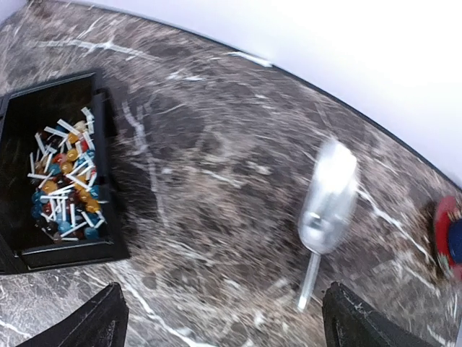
Compared with the fingertips, the metal scoop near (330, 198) sits off to the side by 10 cm to the right.
Right now, the black three-compartment tray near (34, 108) is 27 cm from the gripper tips.
Along where the gripper points, the separation between its tips and the metal scoop is 13 cm.
